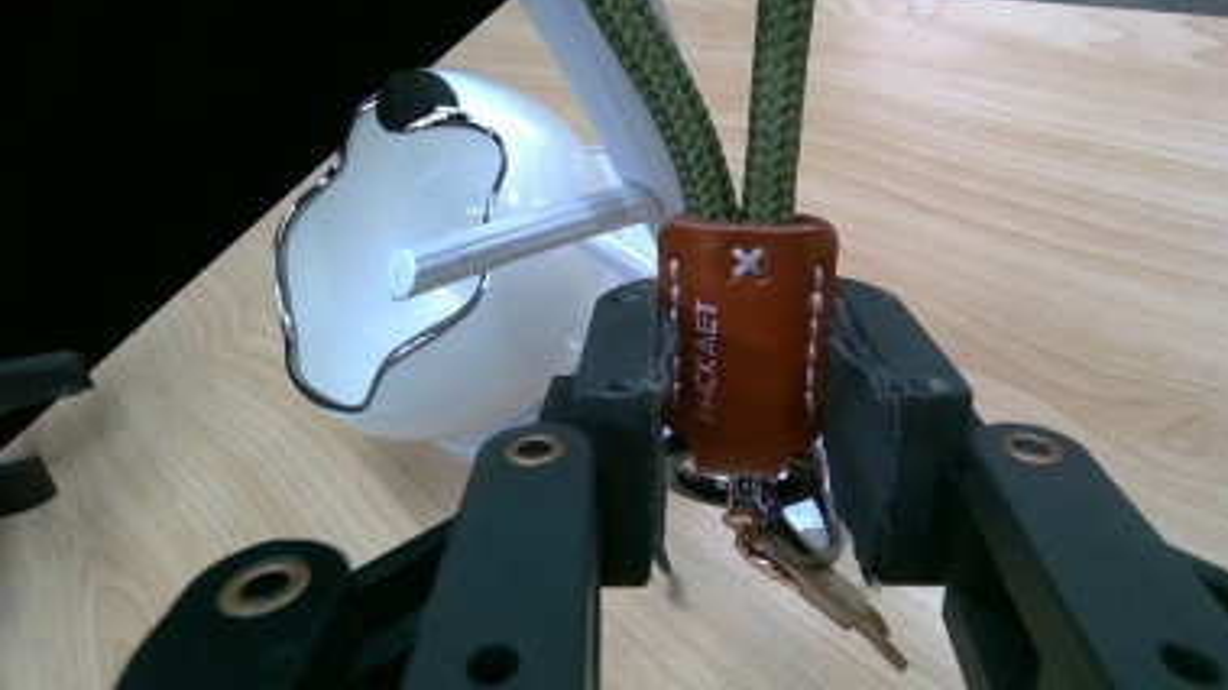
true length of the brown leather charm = 3.1 cm
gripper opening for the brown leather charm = 1.8 cm
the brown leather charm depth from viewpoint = 8.0 cm
